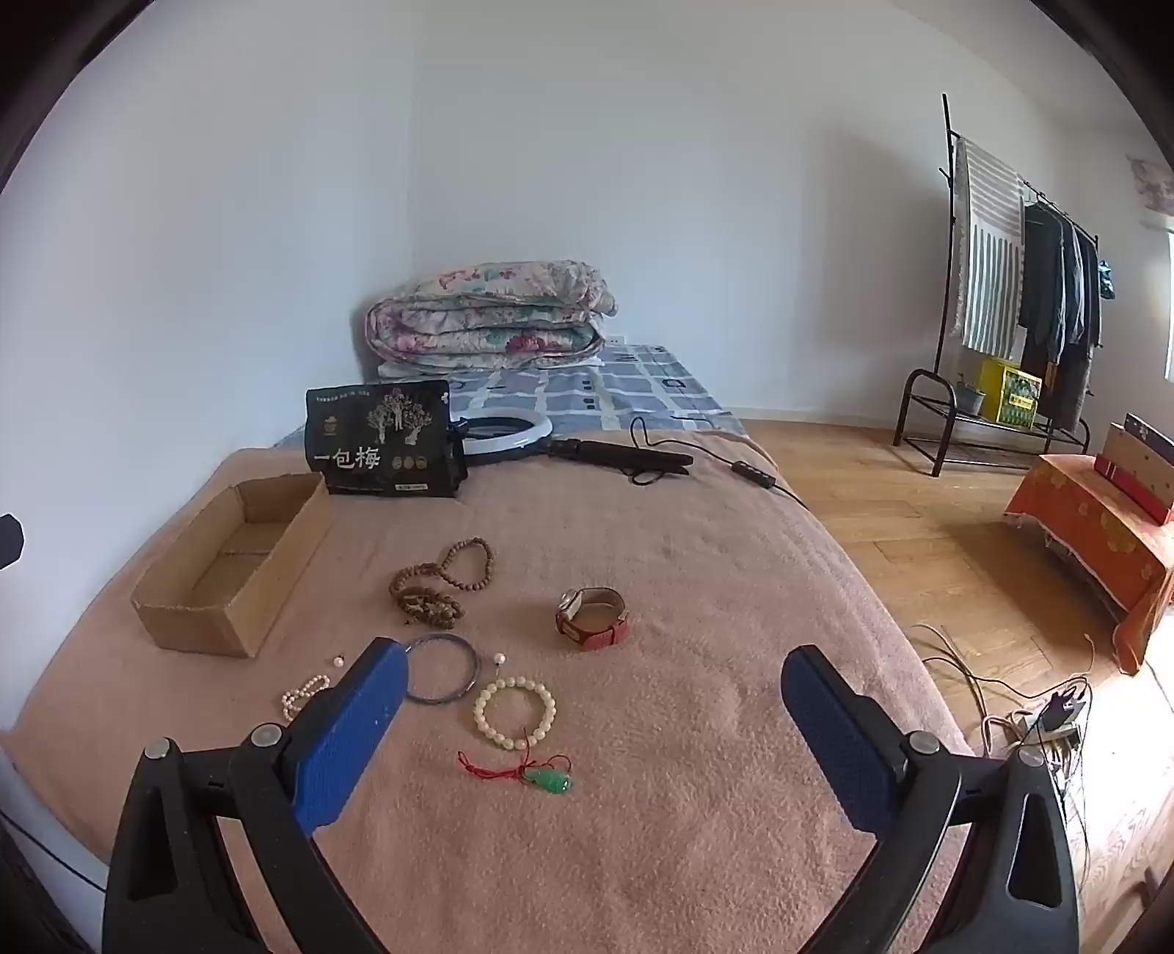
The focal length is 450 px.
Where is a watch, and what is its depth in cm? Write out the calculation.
Pixel: (591, 617)
Edges: (555, 622), (627, 613)
Span in pixels = √((627 - 555)² + (622 - 613)²) = 73 px
Real span ≈ 6.0 cm
Depth = focal length × real span / span in pixels = 450 × 6.0 / 73 = 37.0 cm
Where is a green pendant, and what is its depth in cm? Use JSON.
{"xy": [551, 780], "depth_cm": 24.7}
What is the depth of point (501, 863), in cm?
19.6
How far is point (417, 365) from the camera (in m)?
1.239
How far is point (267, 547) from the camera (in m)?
0.444
